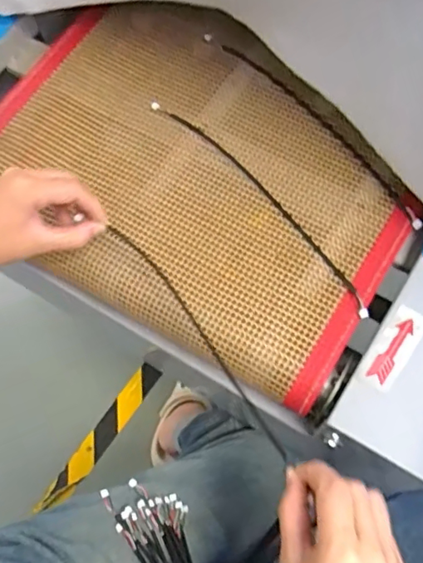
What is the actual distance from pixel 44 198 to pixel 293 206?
212 mm

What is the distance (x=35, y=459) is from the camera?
44.38 inches

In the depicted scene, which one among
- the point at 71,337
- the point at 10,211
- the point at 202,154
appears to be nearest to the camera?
the point at 10,211

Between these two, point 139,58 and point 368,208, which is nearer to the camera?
point 368,208

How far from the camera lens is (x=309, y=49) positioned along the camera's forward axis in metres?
0.47

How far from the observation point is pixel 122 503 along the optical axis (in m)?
0.47

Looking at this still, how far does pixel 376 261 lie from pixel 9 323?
0.86 meters

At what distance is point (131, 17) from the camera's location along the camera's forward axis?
575mm

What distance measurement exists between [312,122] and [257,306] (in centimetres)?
19.0

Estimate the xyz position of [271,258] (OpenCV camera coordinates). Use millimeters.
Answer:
(51, -18, 462)

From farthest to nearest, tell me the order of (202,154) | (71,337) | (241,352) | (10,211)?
(71,337) → (202,154) → (241,352) → (10,211)

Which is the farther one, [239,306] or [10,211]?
[239,306]

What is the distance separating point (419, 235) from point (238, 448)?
270 millimetres

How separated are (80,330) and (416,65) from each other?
34.75 inches

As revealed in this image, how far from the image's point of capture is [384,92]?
44.6 centimetres

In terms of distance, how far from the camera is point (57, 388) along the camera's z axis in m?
1.15

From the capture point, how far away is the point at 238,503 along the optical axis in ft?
1.65

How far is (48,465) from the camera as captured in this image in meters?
1.13

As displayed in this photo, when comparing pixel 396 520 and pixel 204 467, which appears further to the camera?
pixel 204 467

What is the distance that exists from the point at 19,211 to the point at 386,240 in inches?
11.56

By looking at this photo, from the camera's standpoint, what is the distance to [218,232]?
47.8 centimetres

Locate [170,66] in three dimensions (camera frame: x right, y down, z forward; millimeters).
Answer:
(-40, -207, 547)

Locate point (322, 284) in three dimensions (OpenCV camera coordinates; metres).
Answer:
(0.092, 0.003, 0.449)
